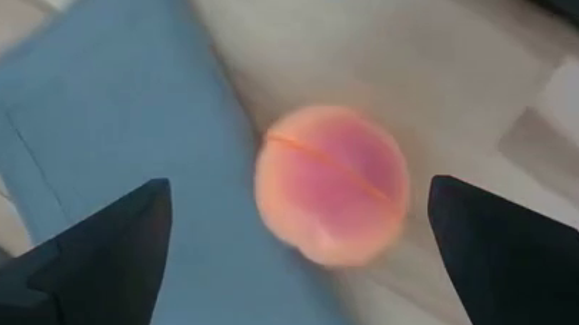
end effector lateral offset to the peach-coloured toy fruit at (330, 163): Right 12 mm
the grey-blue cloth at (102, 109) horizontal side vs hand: Left
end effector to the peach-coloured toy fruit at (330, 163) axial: 31 mm
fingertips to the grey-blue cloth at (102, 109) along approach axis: 81 mm
